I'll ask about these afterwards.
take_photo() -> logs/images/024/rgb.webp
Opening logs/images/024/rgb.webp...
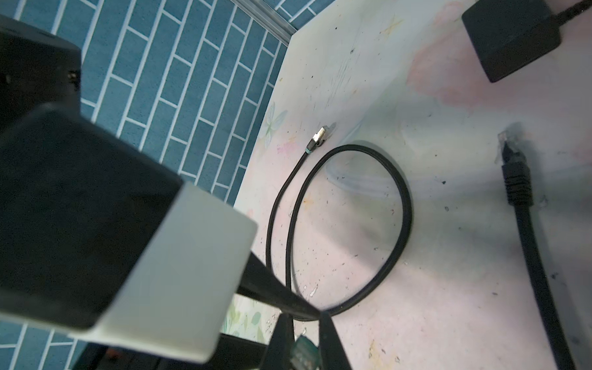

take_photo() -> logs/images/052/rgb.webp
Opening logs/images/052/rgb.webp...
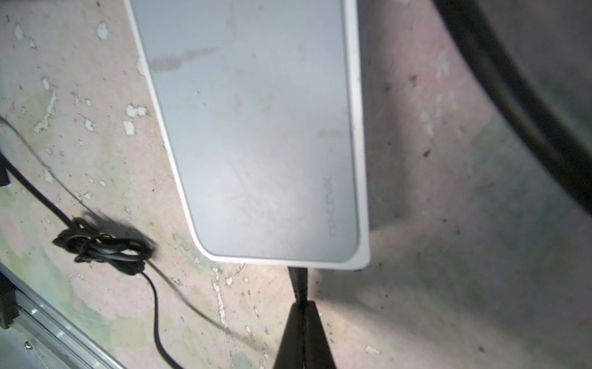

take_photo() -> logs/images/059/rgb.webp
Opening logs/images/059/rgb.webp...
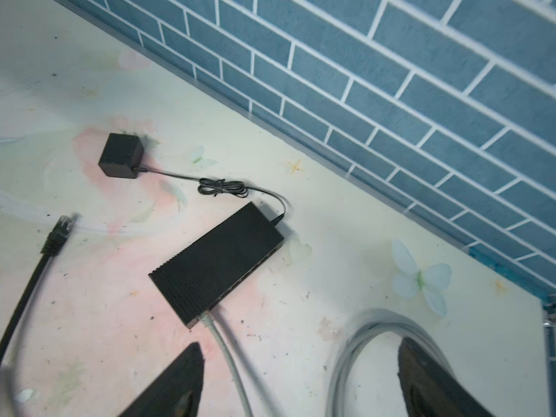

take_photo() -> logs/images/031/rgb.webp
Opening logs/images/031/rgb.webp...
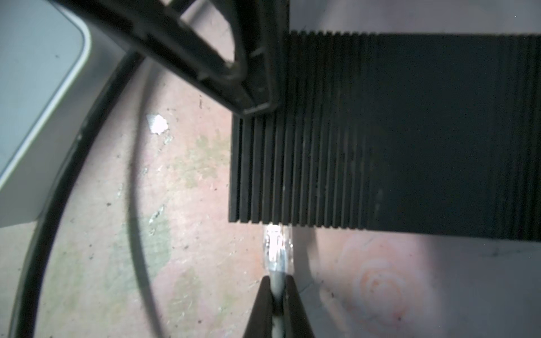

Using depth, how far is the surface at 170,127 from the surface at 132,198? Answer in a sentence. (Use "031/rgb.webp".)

A straight line from the surface at 170,127 to the surface at 132,198 would be 1.6 in long.

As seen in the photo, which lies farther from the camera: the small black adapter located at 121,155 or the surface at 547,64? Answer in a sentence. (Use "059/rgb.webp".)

Checking the small black adapter located at 121,155 against the surface at 547,64, the farther from the camera turns out to be the small black adapter located at 121,155.

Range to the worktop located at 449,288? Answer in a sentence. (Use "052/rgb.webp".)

Relative to the camera, the worktop located at 449,288 sits at a depth of 3.3 in.

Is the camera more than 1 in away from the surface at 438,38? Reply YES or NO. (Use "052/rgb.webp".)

YES

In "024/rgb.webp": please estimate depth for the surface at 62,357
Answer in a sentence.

The range from the camera to the surface at 62,357 is 17.9 in.

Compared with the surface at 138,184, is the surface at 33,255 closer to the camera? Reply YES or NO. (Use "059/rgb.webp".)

YES

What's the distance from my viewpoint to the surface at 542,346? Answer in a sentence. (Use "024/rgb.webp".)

The camera sees the surface at 542,346 at a depth of 4.0 in.

